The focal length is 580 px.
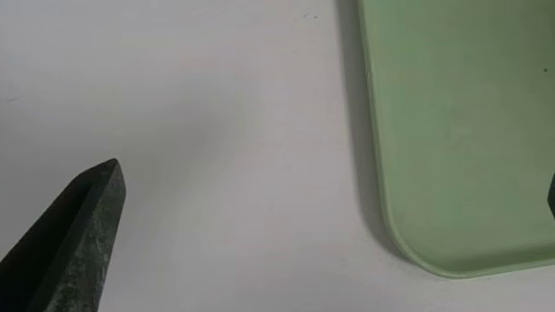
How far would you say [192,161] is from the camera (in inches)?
9.29

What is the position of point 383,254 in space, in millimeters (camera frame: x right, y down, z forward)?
(46, 43, 244)

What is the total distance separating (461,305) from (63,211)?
19.6 centimetres

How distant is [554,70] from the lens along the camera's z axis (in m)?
0.26

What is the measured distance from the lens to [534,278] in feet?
0.83

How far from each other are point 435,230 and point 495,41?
89 mm

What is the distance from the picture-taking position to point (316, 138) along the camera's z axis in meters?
0.24

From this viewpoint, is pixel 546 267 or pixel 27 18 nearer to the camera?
pixel 27 18

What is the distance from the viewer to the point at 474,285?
24.9cm

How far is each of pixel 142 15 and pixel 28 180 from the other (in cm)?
8.0

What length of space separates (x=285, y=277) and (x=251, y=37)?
0.10 m

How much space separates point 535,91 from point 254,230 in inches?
5.57

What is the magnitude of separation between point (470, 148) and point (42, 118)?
0.589 ft

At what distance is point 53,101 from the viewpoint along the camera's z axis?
23.0cm

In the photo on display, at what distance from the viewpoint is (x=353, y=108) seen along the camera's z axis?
24.8 centimetres

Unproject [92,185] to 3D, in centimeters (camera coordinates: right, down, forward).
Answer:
(-3.6, 0.6, 11.1)

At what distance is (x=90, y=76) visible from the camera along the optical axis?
23.3 centimetres

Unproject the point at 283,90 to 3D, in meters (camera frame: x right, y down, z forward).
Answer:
(0.003, -0.027, 0.244)

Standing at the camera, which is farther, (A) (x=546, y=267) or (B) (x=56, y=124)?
(A) (x=546, y=267)

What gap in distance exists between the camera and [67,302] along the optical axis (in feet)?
0.29
